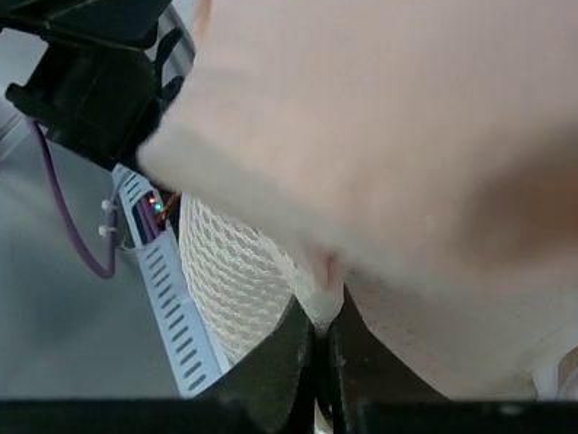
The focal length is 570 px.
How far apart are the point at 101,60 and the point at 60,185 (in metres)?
0.27

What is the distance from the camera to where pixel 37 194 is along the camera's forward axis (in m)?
0.65

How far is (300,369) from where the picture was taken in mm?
91

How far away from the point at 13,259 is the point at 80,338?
17.2 centimetres

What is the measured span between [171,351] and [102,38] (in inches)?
13.29

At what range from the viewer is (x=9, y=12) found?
0.413ft

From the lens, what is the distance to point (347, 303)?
0.13 m

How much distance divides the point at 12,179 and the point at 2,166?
1.70 inches

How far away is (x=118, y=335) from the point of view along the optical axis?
483 mm

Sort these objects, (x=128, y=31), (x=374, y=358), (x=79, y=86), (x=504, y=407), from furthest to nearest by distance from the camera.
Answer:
1. (x=79, y=86)
2. (x=128, y=31)
3. (x=374, y=358)
4. (x=504, y=407)

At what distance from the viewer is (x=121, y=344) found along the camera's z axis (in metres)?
0.48

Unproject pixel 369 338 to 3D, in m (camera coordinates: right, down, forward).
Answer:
(0.015, 0.023, 0.105)

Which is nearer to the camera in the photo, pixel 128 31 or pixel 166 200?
pixel 128 31

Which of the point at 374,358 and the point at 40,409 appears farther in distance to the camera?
the point at 374,358

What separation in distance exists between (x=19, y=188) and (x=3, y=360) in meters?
0.21

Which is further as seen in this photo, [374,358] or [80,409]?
[374,358]

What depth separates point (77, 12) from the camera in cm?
12.4

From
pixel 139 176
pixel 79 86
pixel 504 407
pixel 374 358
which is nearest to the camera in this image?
pixel 504 407

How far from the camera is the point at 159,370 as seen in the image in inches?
17.38

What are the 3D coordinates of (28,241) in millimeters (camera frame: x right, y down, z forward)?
(-277, 26, 626)

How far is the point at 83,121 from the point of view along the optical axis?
0.40m

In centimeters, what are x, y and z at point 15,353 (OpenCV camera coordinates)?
(-26.1, 13.0, 56.1)

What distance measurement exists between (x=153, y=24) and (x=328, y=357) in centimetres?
8.1
